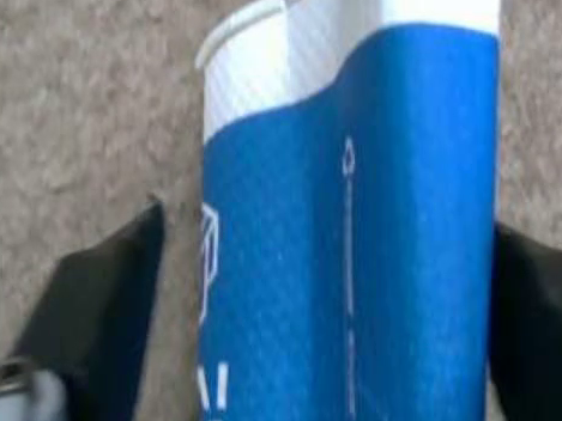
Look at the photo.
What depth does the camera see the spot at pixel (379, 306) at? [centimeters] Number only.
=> 10.0
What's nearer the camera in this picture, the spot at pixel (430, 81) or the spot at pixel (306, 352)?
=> spot at pixel (430, 81)
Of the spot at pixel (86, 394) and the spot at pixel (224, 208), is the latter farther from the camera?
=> Yes
